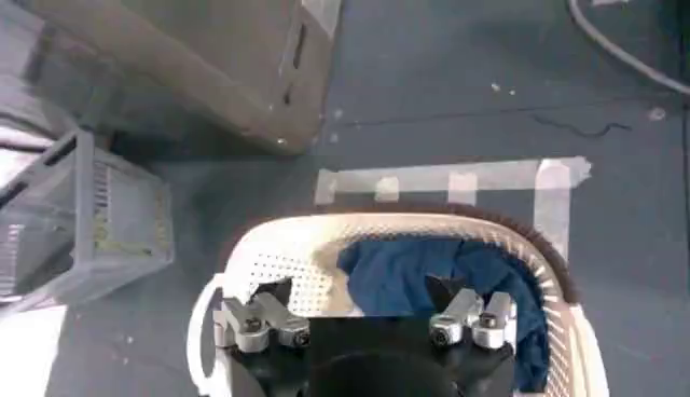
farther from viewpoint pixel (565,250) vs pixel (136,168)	pixel (136,168)
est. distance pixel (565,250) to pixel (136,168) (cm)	83.5
